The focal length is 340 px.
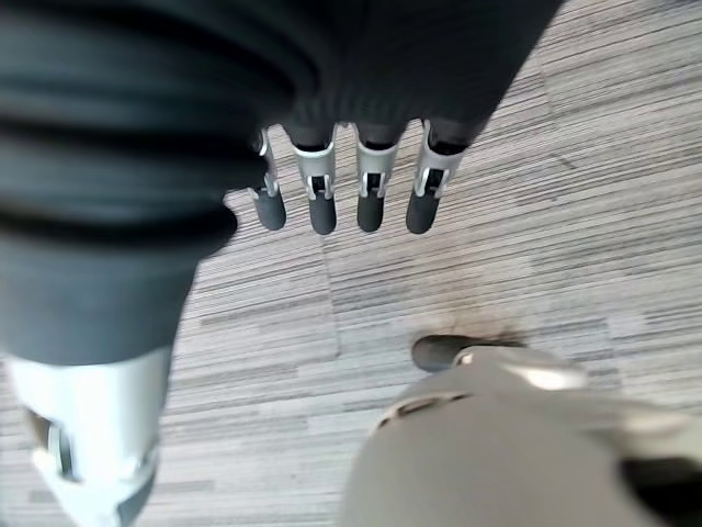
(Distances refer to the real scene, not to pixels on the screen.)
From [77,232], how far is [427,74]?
0.078m

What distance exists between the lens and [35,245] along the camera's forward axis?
0.213 feet

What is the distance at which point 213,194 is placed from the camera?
7.5 cm

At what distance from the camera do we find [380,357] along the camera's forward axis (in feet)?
1.995

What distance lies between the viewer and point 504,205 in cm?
57.0

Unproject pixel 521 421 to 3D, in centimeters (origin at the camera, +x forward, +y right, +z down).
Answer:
(16.1, 8.6, 6.5)

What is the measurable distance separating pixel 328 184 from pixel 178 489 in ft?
2.508

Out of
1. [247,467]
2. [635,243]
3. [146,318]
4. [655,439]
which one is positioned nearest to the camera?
[146,318]

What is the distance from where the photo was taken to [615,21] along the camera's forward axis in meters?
0.542

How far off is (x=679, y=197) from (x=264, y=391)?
2.440ft

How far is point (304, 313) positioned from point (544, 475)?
0.532 m

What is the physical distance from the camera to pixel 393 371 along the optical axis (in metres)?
0.602

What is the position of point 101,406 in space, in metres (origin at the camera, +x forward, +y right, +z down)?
(0.100, -0.067, 0.036)

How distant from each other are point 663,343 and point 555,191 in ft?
0.900

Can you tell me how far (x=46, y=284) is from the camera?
0.072m

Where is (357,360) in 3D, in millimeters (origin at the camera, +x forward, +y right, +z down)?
(617, 40, 144)

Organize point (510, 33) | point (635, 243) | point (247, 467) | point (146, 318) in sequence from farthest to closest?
point (247, 467) > point (635, 243) > point (146, 318) > point (510, 33)

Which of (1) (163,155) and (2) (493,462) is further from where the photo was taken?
(2) (493,462)

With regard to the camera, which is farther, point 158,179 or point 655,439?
point 655,439

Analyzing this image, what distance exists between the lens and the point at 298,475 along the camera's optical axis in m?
0.629

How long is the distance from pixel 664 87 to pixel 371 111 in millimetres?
717

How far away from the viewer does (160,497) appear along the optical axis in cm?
70.4

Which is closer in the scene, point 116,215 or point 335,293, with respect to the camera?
point 116,215
